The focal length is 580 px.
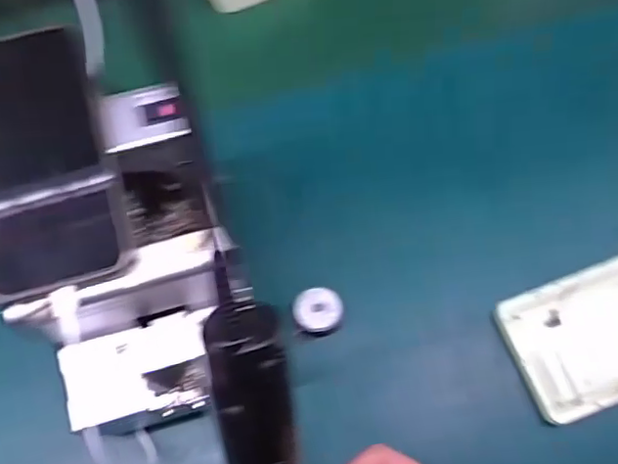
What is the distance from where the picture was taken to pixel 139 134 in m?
0.35

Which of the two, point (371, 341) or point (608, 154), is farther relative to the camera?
point (371, 341)

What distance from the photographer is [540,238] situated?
619 millimetres

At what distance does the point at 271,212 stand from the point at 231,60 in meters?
0.17

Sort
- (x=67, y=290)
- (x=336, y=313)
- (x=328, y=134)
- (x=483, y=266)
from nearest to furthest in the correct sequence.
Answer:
(x=67, y=290) → (x=336, y=313) → (x=483, y=266) → (x=328, y=134)

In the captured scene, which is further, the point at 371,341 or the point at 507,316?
the point at 371,341

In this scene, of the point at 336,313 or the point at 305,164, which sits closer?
the point at 336,313

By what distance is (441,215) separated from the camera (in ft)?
1.79

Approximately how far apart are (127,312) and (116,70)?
39.6 centimetres

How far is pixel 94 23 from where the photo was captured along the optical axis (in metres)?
0.48

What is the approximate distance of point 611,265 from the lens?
46.1 cm

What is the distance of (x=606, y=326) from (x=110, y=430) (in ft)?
1.26

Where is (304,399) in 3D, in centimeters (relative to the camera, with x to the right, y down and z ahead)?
(-0.5, 20.5, 70.0)

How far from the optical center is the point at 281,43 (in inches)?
25.13

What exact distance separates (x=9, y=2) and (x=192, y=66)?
18.8 cm

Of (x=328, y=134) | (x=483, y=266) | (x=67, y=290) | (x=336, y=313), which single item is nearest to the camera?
(x=67, y=290)

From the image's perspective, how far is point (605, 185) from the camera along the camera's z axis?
0.55 m

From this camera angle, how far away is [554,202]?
1.964 ft

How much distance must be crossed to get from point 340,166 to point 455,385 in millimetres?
379

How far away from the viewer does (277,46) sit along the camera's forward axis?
640 mm

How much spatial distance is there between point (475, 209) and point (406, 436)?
45.2 centimetres

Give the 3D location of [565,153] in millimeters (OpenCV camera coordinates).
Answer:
(255, -77, 579)

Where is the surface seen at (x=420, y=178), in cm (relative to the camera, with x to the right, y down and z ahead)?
(10.7, -5.0, 55.7)
